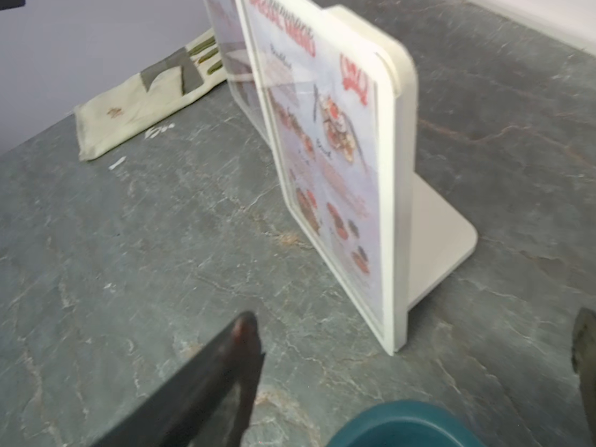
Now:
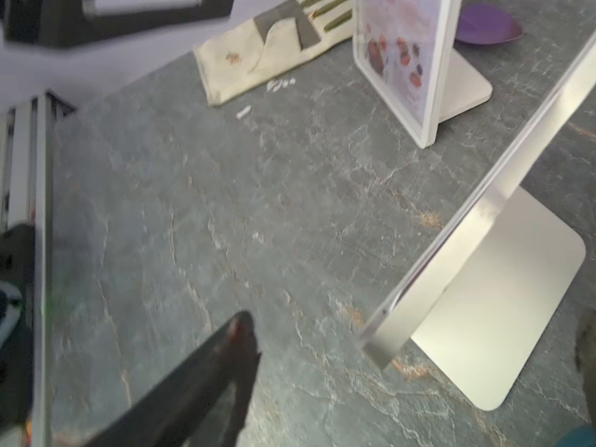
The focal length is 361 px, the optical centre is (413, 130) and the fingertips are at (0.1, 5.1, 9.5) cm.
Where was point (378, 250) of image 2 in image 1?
[232, 278]
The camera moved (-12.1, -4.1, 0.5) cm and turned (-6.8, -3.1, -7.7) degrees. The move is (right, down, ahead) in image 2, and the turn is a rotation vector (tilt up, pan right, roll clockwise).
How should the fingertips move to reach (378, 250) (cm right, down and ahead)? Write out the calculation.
In image 1: (232, 278)
Lens distortion: small
Corrected for the turn = (232, 278) rotated by (6.8, 3.1, 7.7) degrees = (248, 205)
Disparity in x = 248 − 378 = -130 px
Pixels from centre = 248 − 413 = -165 px
Depth = (focal length × move right − pixels from centre × move ahead) / disparity = (361 × (-12.1) − (-165) × 0.5) / (-130) = (-4368.1 − (-82.5)) / (-130) = -4285.6 / (-130) = 33.0 cm
Right of the camera ≈ -3.3 cm
Down from the camera ≈ 10.2 cm
From the fingertips = (right, down, depth) − fingertips = (-3.3, 10.2, 33.0) − (0.1, 5.1, 9.5) = (-3.4, 5.1, 23.5) cm
If I closed now, would that point be between the fingertips? no
